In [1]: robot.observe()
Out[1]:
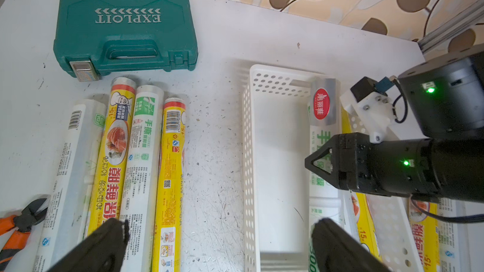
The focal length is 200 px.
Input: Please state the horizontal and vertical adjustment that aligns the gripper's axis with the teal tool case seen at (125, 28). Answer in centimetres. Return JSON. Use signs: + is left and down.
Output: {"left_cm": 17.7, "down_cm": -5.8}
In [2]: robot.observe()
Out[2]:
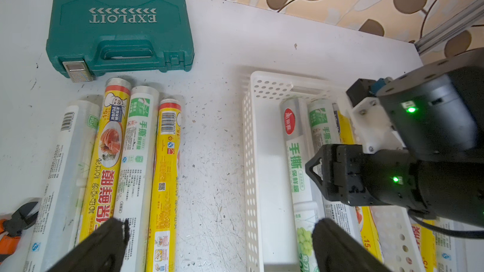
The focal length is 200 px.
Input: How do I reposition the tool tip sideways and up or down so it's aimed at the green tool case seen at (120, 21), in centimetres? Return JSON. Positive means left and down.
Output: {"left_cm": 18.5, "down_cm": -6.8}
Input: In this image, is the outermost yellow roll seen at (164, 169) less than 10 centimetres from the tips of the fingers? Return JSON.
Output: {"answer": false}
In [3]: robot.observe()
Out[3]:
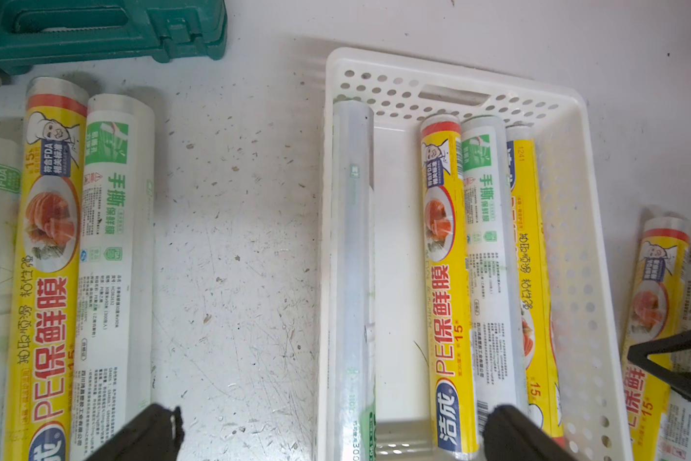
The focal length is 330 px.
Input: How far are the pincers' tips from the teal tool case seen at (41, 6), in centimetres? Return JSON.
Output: {"answer_cm": 37.1}
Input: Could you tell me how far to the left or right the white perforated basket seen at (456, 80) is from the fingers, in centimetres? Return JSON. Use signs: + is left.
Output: {"left_cm": -11.0}
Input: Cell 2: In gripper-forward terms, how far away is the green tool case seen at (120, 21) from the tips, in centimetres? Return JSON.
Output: {"answer_cm": 34.3}
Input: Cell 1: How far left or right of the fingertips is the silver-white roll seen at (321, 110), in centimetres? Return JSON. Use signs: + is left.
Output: {"left_cm": -16.4}
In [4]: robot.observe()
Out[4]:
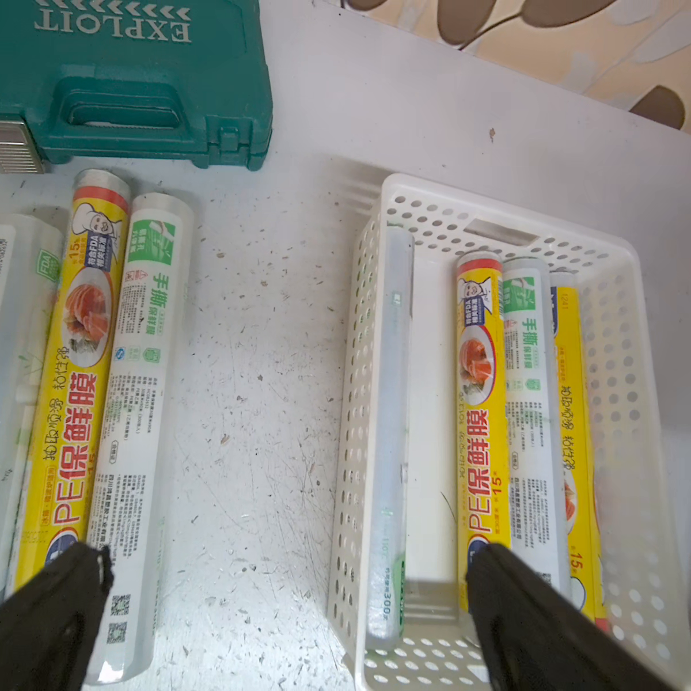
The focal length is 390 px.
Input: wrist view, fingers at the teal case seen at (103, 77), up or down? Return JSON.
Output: {"answer": "up"}
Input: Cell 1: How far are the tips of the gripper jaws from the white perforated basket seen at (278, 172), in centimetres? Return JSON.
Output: {"answer_cm": 31.4}
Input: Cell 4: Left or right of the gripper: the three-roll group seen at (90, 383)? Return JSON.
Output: {"answer": "left"}
